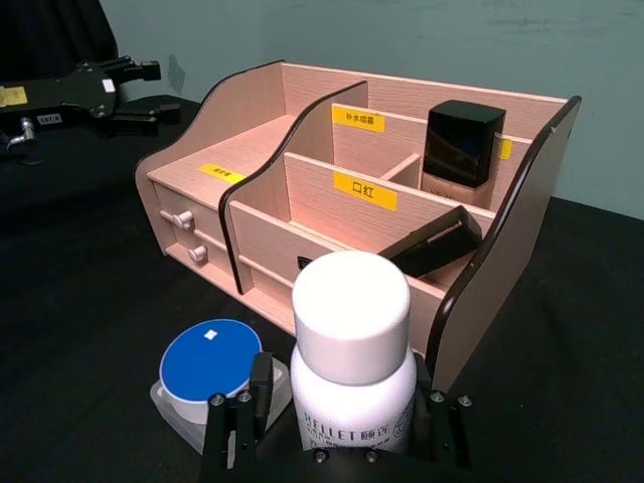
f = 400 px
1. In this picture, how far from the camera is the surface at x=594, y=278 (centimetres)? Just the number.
31.2
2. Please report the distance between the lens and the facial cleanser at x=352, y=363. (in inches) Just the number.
4.3
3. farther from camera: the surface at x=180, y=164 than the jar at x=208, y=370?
yep
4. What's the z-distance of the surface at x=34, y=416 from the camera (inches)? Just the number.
9.7
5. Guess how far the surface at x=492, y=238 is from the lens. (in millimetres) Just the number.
196
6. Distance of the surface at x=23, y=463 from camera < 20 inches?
yep
